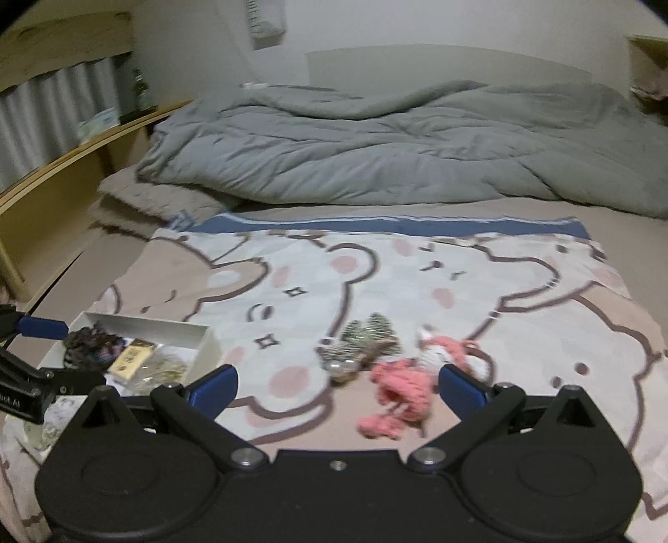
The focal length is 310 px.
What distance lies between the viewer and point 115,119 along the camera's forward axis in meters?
0.799

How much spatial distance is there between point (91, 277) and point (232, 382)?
30.98 inches

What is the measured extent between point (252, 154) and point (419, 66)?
2.345 feet

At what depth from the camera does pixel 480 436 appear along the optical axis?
0.203 feet

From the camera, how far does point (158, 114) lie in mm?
934

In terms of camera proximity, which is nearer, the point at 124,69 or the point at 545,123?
the point at 545,123

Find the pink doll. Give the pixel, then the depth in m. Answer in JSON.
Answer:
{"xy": [400, 388], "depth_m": 0.282}

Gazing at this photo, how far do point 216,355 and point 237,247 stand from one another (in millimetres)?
272

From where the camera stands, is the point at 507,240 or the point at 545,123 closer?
the point at 507,240

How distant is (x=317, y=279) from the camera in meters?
0.489

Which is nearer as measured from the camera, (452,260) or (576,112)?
(452,260)

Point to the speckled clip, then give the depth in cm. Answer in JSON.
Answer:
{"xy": [363, 342], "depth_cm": 34.9}

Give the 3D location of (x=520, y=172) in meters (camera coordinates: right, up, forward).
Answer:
(0.430, 0.282, 0.618)

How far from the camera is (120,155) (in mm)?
954

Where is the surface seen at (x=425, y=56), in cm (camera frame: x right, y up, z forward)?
(30.7, 84.8, 86.7)

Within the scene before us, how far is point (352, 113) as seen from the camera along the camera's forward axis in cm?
87.2

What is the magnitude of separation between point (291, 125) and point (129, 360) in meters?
0.754

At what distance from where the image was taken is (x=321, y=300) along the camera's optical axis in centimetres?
45.1

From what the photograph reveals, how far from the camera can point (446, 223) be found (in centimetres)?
58.3

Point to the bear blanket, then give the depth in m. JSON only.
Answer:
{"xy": [417, 284], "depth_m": 0.453}

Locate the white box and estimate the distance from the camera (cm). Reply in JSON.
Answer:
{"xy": [166, 329], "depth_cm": 39.8}
